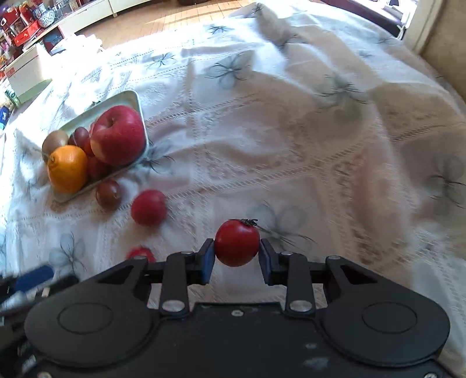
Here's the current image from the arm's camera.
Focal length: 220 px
> To move the orange near x=67, y=166 toward the middle of the image, do I slide it left or right?
Right.
> Approaching the red fruit near x=149, y=205 to sweep it apart from the red tomato near x=236, y=242: come at it from the right or left, in camera terms?
Right.
> In a pixel editor, which arrow, left or right, would you hold to drag a marker placed on the red fruit near x=149, y=205 over to the orange near x=67, y=166?
Left.
